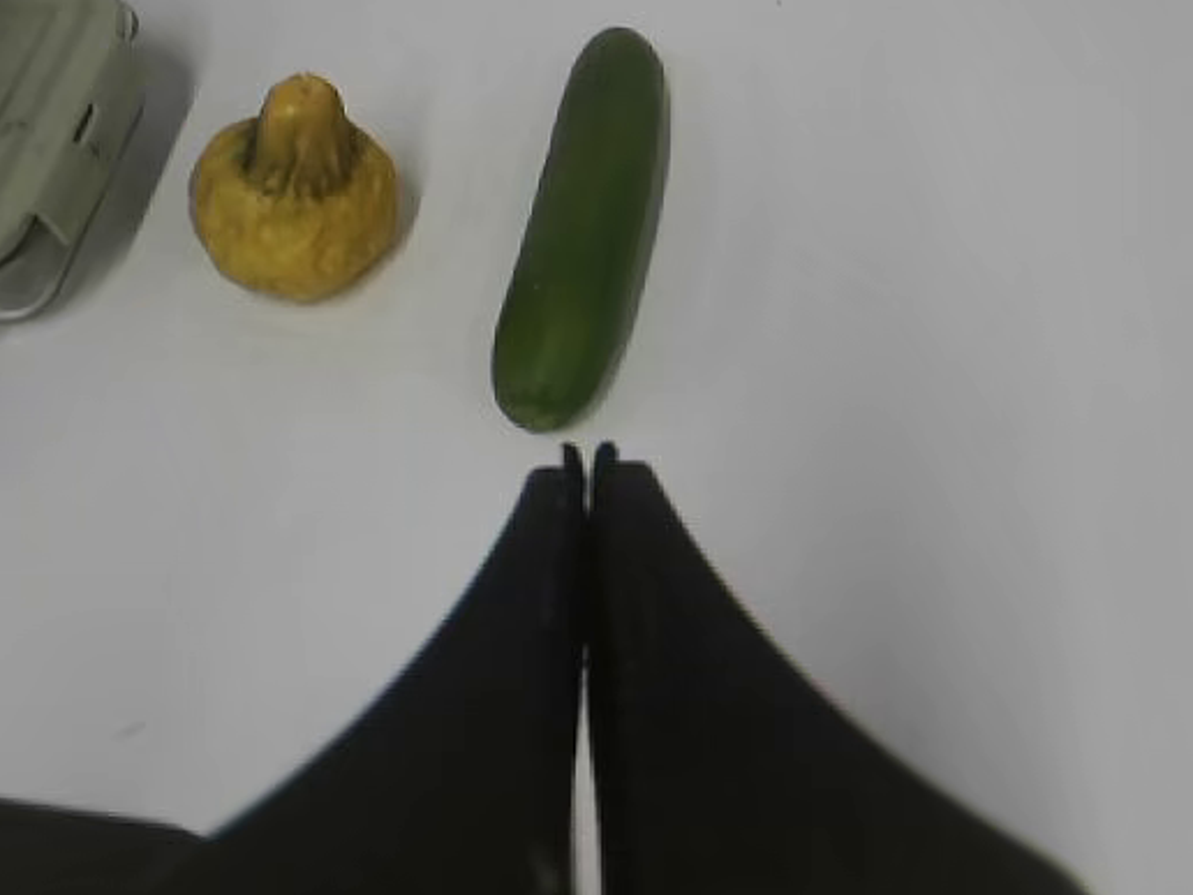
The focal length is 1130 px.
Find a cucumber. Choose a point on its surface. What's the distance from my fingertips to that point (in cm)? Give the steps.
Where the fingertips would meet: at (583, 540), depth ≈ 12.1 cm
Cucumber: at (572, 299), depth ≈ 37.5 cm
Ahead = object depth - fingertip depth = 37.5 - 12.1 = 25.4 cm
Right of the fingertips ≈ -0.6 cm
Down from the fingertips ≈ -2.7 cm
Straight-line distance = sqrt(ahead^2 + right^2 + down^2) = sqrt(25.4^2 + (-0.6)^2 + (-2.7)^2) = 25.6 cm
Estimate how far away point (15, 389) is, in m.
0.413
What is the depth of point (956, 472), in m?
0.374
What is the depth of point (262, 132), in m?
0.374
